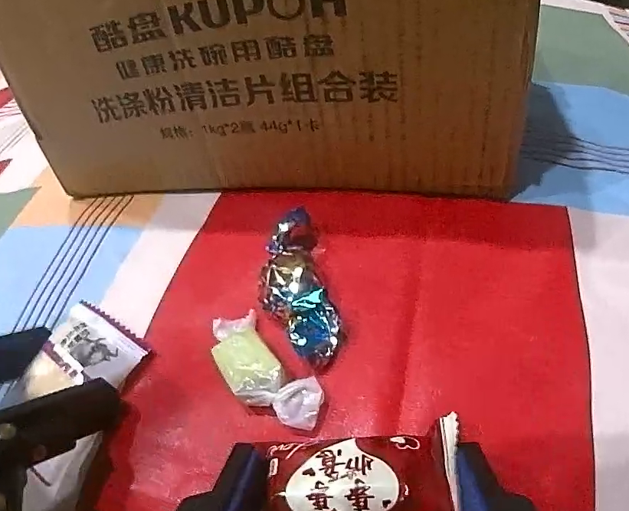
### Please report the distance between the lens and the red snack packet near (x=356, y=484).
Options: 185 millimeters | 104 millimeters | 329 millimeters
104 millimeters

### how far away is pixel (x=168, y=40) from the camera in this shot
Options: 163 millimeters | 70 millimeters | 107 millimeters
163 millimeters

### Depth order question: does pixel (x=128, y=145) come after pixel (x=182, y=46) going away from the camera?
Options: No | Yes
Yes

